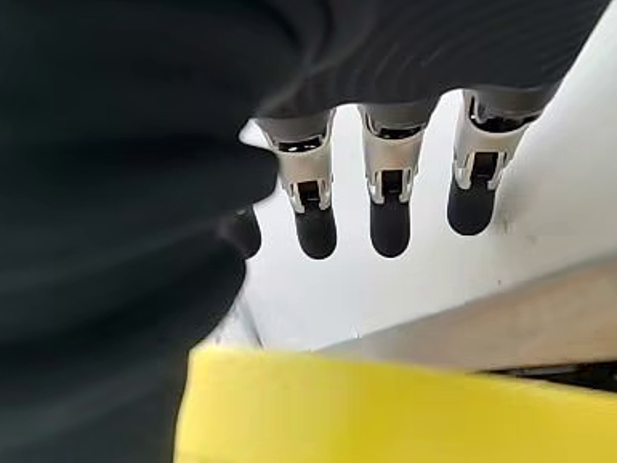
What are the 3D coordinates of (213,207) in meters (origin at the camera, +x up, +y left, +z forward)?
(0.003, 0.012, 0.064)

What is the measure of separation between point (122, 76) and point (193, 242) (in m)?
0.02

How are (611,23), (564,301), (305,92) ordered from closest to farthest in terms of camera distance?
(305,92) < (611,23) < (564,301)

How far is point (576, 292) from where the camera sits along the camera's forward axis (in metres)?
0.16

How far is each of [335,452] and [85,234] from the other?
64 millimetres

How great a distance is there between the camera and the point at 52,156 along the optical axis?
4.8 cm

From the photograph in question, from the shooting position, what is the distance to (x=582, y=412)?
0.262 ft

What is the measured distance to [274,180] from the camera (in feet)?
0.26

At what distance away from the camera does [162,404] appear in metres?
0.07

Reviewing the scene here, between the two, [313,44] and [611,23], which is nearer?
[313,44]

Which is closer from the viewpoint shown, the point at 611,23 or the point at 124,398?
the point at 124,398

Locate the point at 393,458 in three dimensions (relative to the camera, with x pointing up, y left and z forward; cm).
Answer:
(-4.0, -1.5, 8.8)

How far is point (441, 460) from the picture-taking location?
8.5 cm

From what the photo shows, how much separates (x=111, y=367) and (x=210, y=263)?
0.02 m

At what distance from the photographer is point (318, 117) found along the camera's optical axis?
11.0cm

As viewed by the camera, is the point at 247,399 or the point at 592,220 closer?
the point at 247,399

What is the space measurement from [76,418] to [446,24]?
0.234ft

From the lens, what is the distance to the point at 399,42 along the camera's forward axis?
2.97 inches

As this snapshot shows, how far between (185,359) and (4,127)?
0.04 m

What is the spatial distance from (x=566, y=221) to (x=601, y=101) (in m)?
0.04

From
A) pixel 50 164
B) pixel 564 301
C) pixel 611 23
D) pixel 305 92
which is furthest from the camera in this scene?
pixel 564 301

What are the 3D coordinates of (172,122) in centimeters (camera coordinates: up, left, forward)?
(1.2, 1.4, 5.5)

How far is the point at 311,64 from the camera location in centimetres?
7.1
